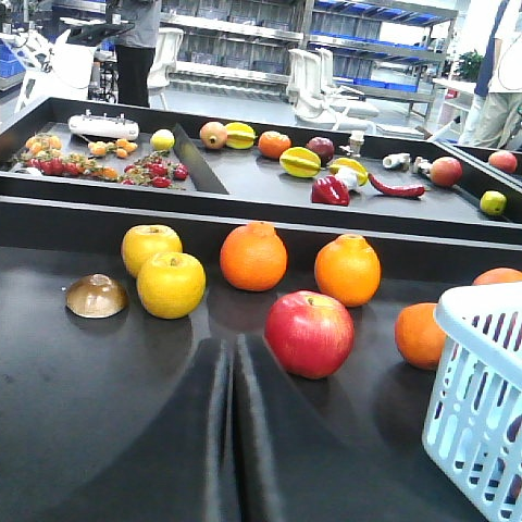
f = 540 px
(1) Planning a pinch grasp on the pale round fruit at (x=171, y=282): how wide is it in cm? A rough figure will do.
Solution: 9
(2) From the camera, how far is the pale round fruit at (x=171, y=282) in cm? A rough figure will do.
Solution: 68
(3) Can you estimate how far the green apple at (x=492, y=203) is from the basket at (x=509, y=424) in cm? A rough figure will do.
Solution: 103
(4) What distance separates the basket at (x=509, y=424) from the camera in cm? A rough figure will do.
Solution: 43
